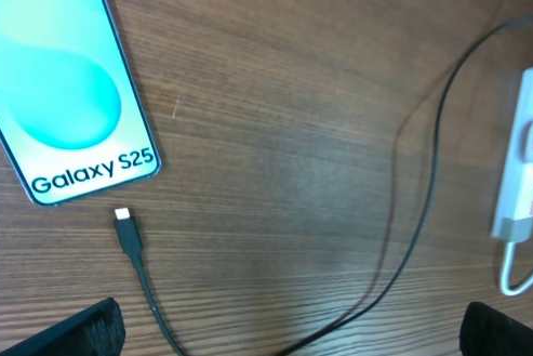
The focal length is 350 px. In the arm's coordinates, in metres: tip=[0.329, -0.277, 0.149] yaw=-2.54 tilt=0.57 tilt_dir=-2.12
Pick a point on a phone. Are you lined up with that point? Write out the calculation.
Phone: pixel (39, 50)
Going straight down, the gripper lands at: (171, 197)
Error right in the image ≈ -0.060 m
Error up in the image ≈ 0.084 m
Image right, in the arm's axes = (cos(yaw), sin(yaw)) = (cos(-2.54), sin(-2.54)) = (-0.824, -0.566)
Image up, in the arm's axes = (-sin(yaw), cos(yaw)) = (0.566, -0.824)
Move = error right × image right + error up × image up = -0.060 × (-0.824, -0.566) + 0.084 × (0.566, -0.824) = (0.097, -0.035) m
Goal = tip + move = (0.329, -0.277) + (0.097, -0.035) = (0.426, -0.312) m
Distance to move = √(0.097² + (-0.035)²) = 0.103 m
Lined up (within 0.02 m)? 0.103 ≥ 0.02, so no
